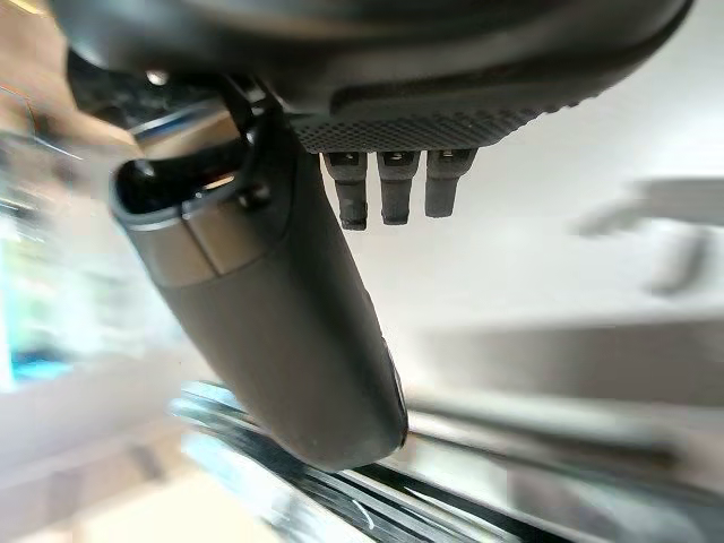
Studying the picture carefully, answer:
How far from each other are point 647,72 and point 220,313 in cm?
22.3

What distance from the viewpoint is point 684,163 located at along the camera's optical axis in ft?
0.527

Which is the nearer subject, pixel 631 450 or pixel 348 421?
pixel 348 421

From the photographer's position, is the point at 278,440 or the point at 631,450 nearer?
the point at 278,440

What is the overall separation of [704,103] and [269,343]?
21.6 centimetres

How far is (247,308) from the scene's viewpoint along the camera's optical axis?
0.064m

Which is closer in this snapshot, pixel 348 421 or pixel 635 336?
pixel 348 421

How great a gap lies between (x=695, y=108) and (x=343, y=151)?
18.2cm

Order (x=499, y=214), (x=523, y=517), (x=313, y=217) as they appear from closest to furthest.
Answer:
(x=313, y=217) < (x=523, y=517) < (x=499, y=214)

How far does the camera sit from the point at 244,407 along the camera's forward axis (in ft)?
0.280

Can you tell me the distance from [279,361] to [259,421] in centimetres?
2.5

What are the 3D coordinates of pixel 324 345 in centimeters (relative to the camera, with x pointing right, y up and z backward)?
(-0.8, -1.4, -7.6)

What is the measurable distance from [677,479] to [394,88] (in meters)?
0.207

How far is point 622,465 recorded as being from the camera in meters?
0.160

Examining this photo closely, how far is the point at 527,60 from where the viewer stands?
4.7 cm

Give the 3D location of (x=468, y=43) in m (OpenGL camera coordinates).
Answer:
(0.014, 0.030, -0.044)

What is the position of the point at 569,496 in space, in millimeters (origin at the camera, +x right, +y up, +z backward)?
(95, -99, -156)

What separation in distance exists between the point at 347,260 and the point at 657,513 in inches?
6.66

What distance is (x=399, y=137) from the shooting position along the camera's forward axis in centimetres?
7.3

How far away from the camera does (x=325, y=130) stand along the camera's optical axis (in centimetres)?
6.8

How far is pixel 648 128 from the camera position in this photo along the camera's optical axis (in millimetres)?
169

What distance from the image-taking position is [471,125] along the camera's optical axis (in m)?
0.065

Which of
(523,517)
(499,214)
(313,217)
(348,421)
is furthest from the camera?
(499,214)
